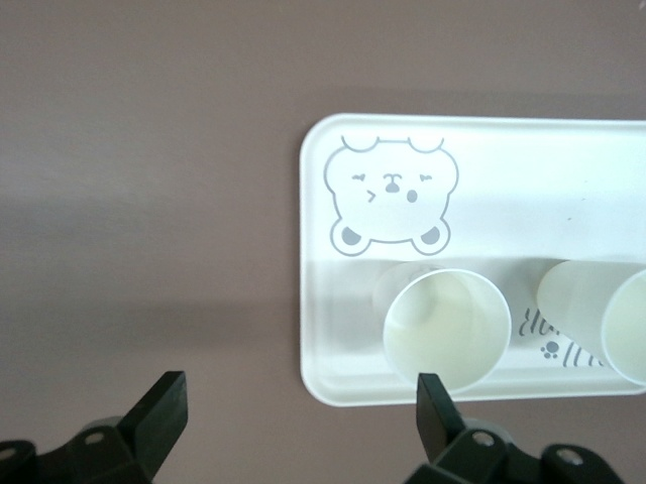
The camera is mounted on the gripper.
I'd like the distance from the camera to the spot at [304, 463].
12.6 in.
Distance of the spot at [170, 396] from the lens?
5.3 in.
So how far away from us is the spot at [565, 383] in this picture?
12.8 in.
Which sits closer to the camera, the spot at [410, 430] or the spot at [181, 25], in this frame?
The spot at [181, 25].
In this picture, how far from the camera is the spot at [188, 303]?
11.7 in.
